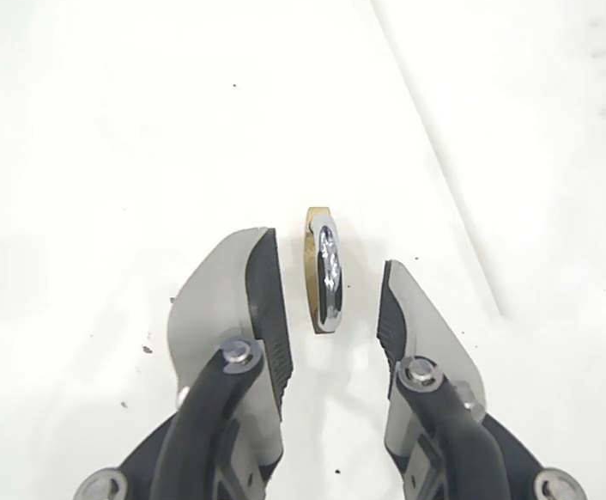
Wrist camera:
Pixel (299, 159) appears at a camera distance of 17 cm.
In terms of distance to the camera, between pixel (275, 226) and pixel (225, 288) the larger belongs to pixel (275, 226).
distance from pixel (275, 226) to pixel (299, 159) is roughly 3 cm
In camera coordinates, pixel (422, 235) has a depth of 17 cm.
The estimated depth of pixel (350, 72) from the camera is 17 cm.
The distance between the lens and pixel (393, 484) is 17 cm.
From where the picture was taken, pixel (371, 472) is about 17 cm away.
